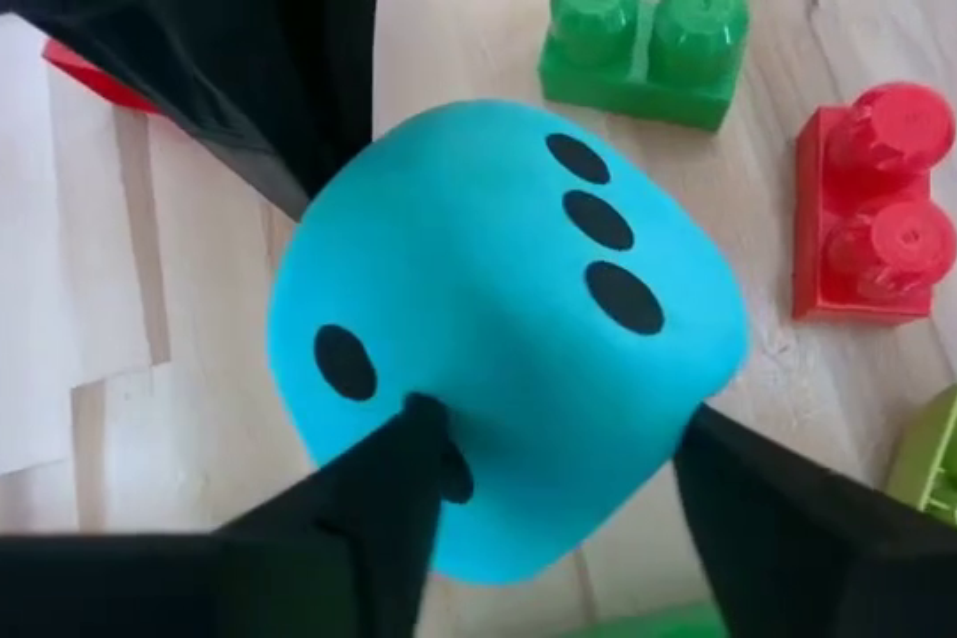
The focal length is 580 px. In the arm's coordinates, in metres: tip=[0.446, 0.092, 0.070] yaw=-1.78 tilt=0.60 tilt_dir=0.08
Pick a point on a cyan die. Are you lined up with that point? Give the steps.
Cyan die: at (505, 328)
Spot straight below the gripper: (562, 419)
Gap right in the picture ≈ -0.007 m
Gap up in the picture ≈ 0.014 m
Picture right, in the arm's axes = (cos(yaw), sin(yaw)) = (cos(-1.78), sin(-1.78)) = (-0.208, -0.978)
Picture up, in the arm's axes = (-sin(yaw), cos(yaw)) = (0.978, -0.208)
Move = gap right · picture right + gap up · picture up = -0.007 · (-0.208, -0.978) + 0.014 · (0.978, -0.208) = (0.015, 0.004) m
Goal = tip + move = (0.446, 0.092) + (0.015, 0.004) = (0.461, 0.096) m
Distance to move = √(0.015² + 0.004²) = 0.016 m
Lined up (within 0.02 m)? 0.016 < 0.02, so yes
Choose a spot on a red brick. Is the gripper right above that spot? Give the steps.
Red brick: at (869, 213)
Spot straight below the gripper: (562, 419)
Gap right in the picture ≈ 0.077 m
Gap up in the picture ≈ 0.055 m
Picture right, in the arm's axes = (cos(yaw), sin(yaw)) = (cos(-1.78), sin(-1.78)) = (-0.208, -0.978)
Picture up, in the arm's axes = (-sin(yaw), cos(yaw)) = (0.978, -0.208)
Move = gap right · picture right + gap up · picture up = 0.077 · (-0.208, -0.978) + 0.055 · (0.978, -0.208) = (0.038, -0.087) m
Goal = tip + move = (0.446, 0.092) + (0.038, -0.087) = (0.484, 0.005) m
Distance to move = √(0.038² + (-0.087)²) = 0.095 m
Lined up (within 0.02 m)? 0.095 ≥ 0.02, so no
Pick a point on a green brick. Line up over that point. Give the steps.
Green brick: at (638, 62)
Spot straight below the gripper: (562, 419)
Gap right in the picture ≈ 0.021 m
Gap up in the picture ≈ 0.115 m
Picture right, in the arm's axes = (cos(yaw), sin(yaw)) = (cos(-1.78), sin(-1.78)) = (-0.208, -0.978)
Picture up, in the arm's axes = (-sin(yaw), cos(yaw)) = (0.978, -0.208)
Move = gap right · picture right + gap up · picture up = 0.021 · (-0.208, -0.978) + 0.115 · (0.978, -0.208) = (0.108, -0.044) m
Goal = tip + move = (0.446, 0.092) + (0.108, -0.044) = (0.554, 0.048) m
Distance to move = √(0.108² + (-0.044)²) = 0.117 m
Lined up already (within 0.02 m)? 0.117 ≥ 0.02, so no
